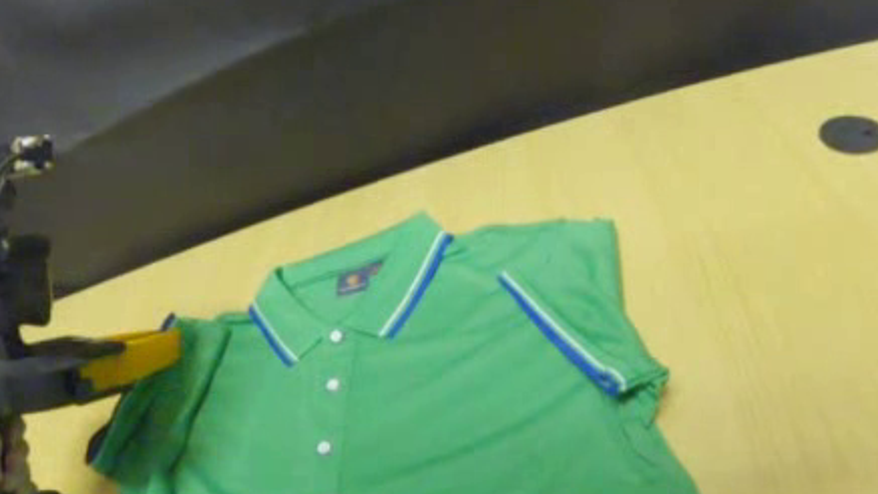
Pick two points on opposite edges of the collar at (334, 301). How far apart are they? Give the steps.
True span ≈ 15.7 cm
Opposite edges: (260, 331), (442, 260)
Span in pixels = sqrt((442 - 260)^2 + (331 - 260)^2) = 195 px
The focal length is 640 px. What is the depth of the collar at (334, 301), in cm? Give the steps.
Distance from the camera = focal length * true span / span in pixels = 640 * 15.7 / 195 = 51.5 cm
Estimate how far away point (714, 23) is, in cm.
48.0
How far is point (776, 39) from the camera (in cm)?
48.4
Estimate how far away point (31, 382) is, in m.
0.31
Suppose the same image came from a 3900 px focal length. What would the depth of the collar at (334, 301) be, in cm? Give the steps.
Distance from the camera = focal length * true span / span in pixels = 3900 * 15.7 / 195 = 314.0 cm
